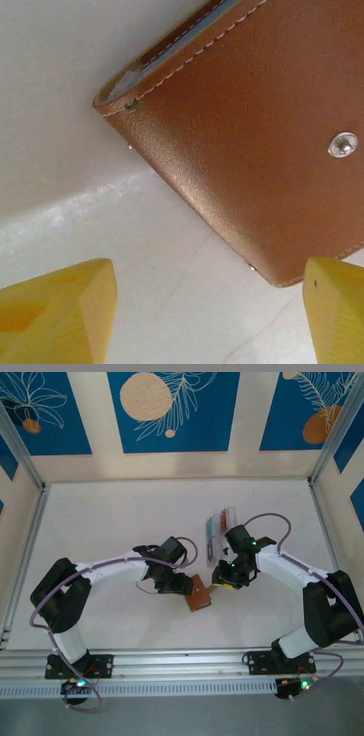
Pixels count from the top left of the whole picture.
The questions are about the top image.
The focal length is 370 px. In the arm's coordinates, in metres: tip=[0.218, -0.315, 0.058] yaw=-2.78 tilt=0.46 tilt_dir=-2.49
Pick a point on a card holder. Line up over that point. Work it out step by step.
Card holder: at (296, 132)
Spot straight below the gripper: (160, 206)
Error right in the picture ≈ 0.032 m
Error up in the picture ≈ 0.032 m
Picture right, in the arm's axes = (cos(yaw), sin(yaw)) = (cos(-2.78), sin(-2.78)) = (-0.935, -0.354)
Picture up, in the arm's axes = (-sin(yaw), cos(yaw)) = (0.354, -0.935)
Move = error right × picture right + error up × picture up = 0.032 × (-0.935, -0.354) + 0.032 × (0.354, -0.935) = (-0.019, -0.041) m
Target = tip + move = (0.218, -0.315) + (-0.019, -0.041) = (0.199, -0.356) m
Distance to move = √((-0.019)² + (-0.041)²) = 0.045 m
Lined up already (within 0.02 m)? 0.045 ≥ 0.02, so no
